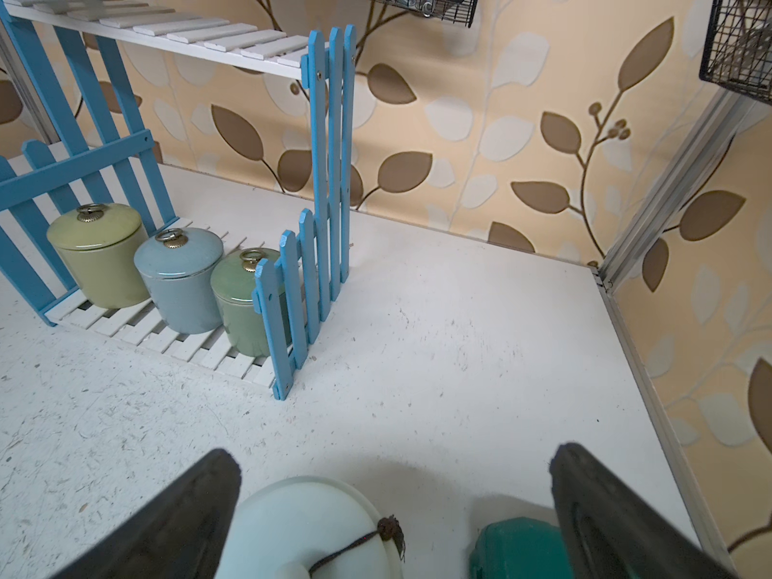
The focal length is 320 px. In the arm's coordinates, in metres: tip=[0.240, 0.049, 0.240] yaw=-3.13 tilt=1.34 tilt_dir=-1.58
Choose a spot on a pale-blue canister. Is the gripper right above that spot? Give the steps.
Pale-blue canister: at (305, 526)
Where the gripper would land: (364, 572)
Offset right in the picture ≈ -0.034 m
Offset up in the picture ≈ 0.017 m
Picture right, in the arm's axes = (cos(yaw), sin(yaw)) = (cos(-3.13), sin(-3.13)) = (-1.000, -0.012)
Picture up, in the arm's axes = (-sin(yaw), cos(yaw)) = (0.012, -1.000)
Move = offset right · picture right + offset up · picture up = -0.034 · (-1.000, -0.012) + 0.017 · (0.012, -1.000) = (0.034, -0.017) m
Goal = tip + move = (0.240, 0.049) + (0.034, -0.017) = (0.274, 0.032) m
Length of the move = √(0.034² + (-0.017)²) = 0.038 m
Lined up (within 0.02 m)? 0.038 ≥ 0.02, so no
